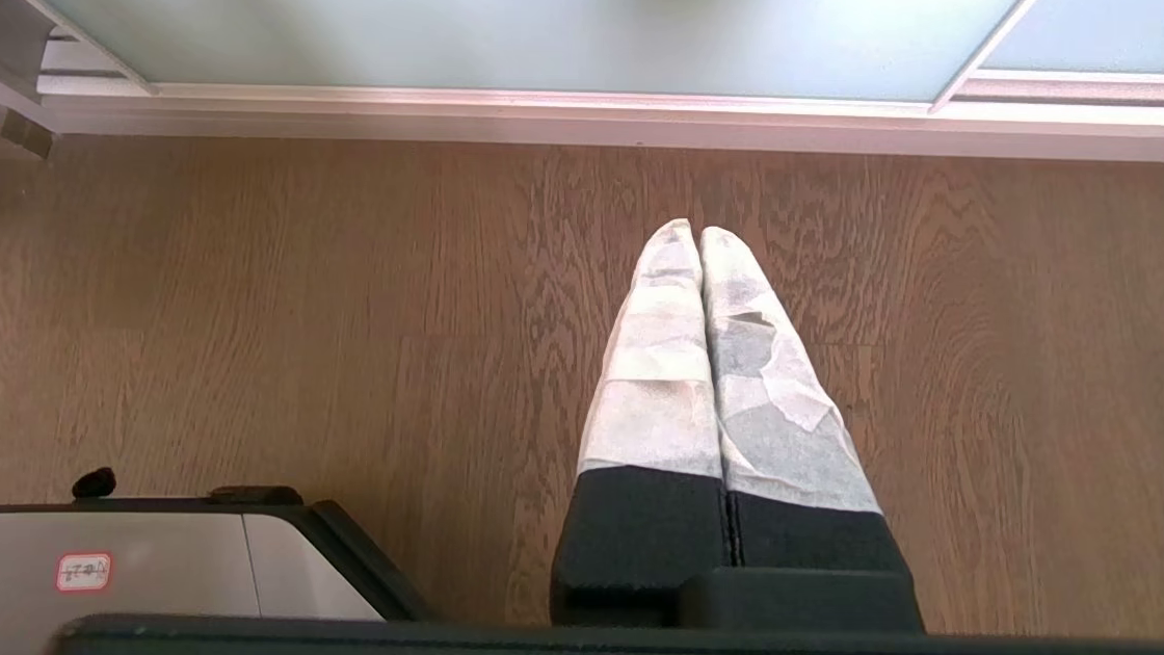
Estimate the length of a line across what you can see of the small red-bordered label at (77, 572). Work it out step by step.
Actual size ≈ 3.4 cm
Opposite edges: (56, 572), (110, 572)
Size in the image = 110 - 56 = 54 px
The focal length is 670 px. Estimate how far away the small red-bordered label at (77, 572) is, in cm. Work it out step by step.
Depth = focal length · actual size / size in the image = 670 · 3.4 / 54 = 42.2 cm
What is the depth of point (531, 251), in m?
0.753
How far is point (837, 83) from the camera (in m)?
0.677
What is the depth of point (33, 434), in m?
0.693
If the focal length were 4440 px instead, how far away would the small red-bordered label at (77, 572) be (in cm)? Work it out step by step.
Depth = focal length · actual size / size in the image = 4440 · 3.4 / 54 = 279.6 cm
